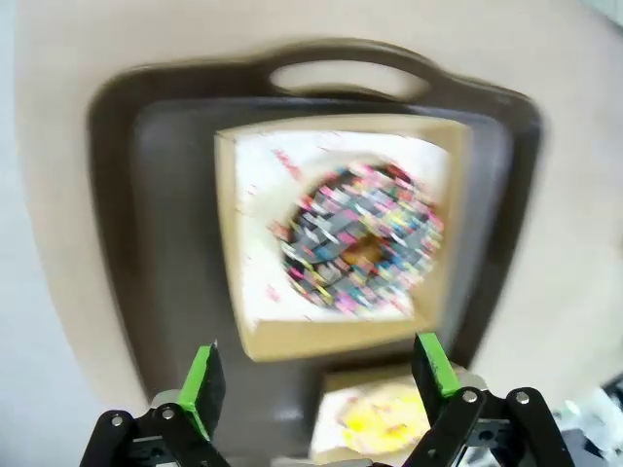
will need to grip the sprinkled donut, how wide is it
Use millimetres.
88 millimeters

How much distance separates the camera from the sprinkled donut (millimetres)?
185 millimeters

